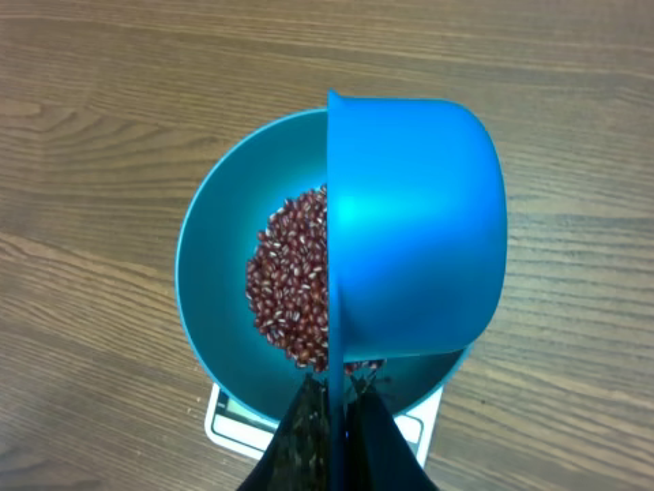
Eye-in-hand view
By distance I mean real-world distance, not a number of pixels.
(1) How far is it from the point at (465, 471) over to the point at (108, 263)? Round it. Tell me briefly.
Solution: Just about 32 cm.
(2) If you measured from the camera, would the point at (164, 212) or the point at (512, 167) be closer? Tell me briefly.
Solution: The point at (512, 167).
(3) What is the depth value of the point at (108, 263)? Round it. Tell me briefly.
Solution: Close to 38 cm.
(4) How far is the point at (512, 167) to the point at (602, 446)? Round it. Tell me briefly.
Solution: My estimate is 19 cm.
(5) Is it more than 60 cm from the camera to the point at (236, 235)? (yes/no)
Solution: No.
(6) Can you measure the point at (6, 212) to the point at (164, 212)? Round it. Tell me briefly.
Solution: Close to 16 cm.
